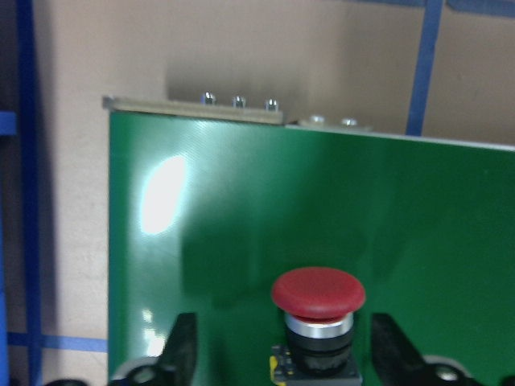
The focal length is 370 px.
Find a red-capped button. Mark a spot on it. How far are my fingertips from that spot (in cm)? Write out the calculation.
Where the fingertips would meet: at (288, 328), depth ≈ 16.0 cm
Red-capped button: at (310, 293), depth ≈ 16.2 cm
Forward = object depth - fingertip depth = 16.2 - 16.0 = 0.2 cm
Right of the fingertips ≈ 0.9 cm
Down from the fingertips ≈ -1.5 cm
Distance = √(forward² + right² + down²) = √(0.2² + 0.9² + (-1.5)²) = 1.8 cm
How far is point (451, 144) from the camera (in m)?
0.168
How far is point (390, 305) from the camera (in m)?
0.183
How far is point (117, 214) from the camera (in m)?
0.173
